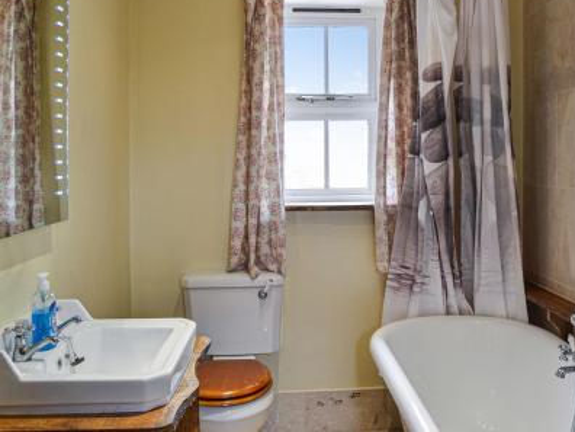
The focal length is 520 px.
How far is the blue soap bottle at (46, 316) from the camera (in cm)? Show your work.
Endpoints: (45, 272), (41, 350)
Real span ~ 22.2 cm
Apparent span = sqrt((45 - 41)**2 + (350 - 272)**2) = 78 px
Depth = focal length * real span / apparent span = 520 * 22.2 / 78 = 148.0 cm
